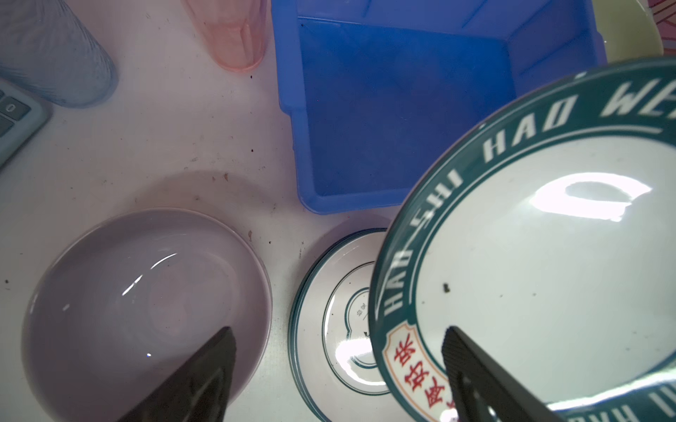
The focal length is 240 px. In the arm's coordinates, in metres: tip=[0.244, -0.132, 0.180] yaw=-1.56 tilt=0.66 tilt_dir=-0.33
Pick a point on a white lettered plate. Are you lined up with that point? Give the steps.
White lettered plate: at (529, 251)
Spot straight below the gripper: (297, 280)
Gap right in the image: about 0.106 m
Gap up in the image: about 0.032 m
Image right, in the arm's axes = (cos(yaw), sin(yaw)) = (cos(-1.56), sin(-1.56)) = (0.011, -1.000)
Image up, in the arm's axes = (-sin(yaw), cos(yaw)) = (1.000, 0.011)
Move = gap right * image right + gap up * image up = 0.106 * (0.011, -1.000) + 0.032 * (1.000, 0.011) = (0.033, -0.106) m
New position = tip + move = (0.244, -0.132) + (0.033, -0.106) = (0.277, -0.238) m
Length of the move = sqrt(0.033^2 + (-0.106)^2) = 0.111 m
Lined up (within 0.02 m)? 0.111 >= 0.02, so no
